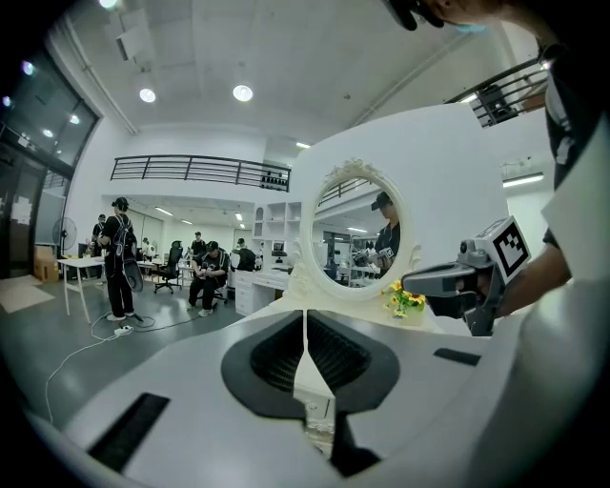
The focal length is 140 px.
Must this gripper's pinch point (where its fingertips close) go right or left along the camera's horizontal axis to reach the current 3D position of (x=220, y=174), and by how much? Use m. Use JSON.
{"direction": "left", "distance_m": 2.410}

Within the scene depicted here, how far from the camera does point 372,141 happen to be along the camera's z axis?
1265mm

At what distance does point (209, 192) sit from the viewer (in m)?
3.387

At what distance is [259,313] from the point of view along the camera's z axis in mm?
714

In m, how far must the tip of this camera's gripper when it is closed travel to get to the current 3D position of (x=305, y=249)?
0.634

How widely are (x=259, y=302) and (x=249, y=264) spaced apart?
23.90 inches

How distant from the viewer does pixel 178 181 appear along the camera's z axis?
121.56 inches

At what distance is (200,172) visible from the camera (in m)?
3.418

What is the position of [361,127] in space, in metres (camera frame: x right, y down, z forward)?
(0.687, -1.353, 1.390)

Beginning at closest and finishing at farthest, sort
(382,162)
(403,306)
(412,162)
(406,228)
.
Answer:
(403,306) < (406,228) < (412,162) < (382,162)

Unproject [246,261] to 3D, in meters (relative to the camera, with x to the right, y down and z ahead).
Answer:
(-0.884, 0.324, 2.114)

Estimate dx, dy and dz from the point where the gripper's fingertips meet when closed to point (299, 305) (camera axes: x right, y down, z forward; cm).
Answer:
(-2.9, 27.0, 56.9)

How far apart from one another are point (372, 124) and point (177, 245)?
13.103 ft

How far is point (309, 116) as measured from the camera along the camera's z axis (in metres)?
3.816

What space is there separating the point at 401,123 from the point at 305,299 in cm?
159.8

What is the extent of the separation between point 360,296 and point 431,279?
0.520m

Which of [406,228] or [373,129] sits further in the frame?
[373,129]

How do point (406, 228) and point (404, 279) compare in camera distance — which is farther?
point (406, 228)

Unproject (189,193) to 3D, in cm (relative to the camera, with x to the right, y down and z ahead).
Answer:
(-308.8, -128.4, 318.0)

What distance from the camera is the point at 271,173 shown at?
4.259 metres

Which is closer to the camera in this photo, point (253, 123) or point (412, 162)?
point (412, 162)

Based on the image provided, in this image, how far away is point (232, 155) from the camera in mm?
3829

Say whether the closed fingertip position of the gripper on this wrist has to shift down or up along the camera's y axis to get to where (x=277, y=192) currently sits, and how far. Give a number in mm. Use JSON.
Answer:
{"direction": "up", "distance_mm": 1487}

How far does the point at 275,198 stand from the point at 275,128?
258.9cm

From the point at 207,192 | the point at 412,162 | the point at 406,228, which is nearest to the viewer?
the point at 406,228

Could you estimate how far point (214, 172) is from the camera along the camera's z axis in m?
3.578

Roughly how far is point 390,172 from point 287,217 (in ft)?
5.159
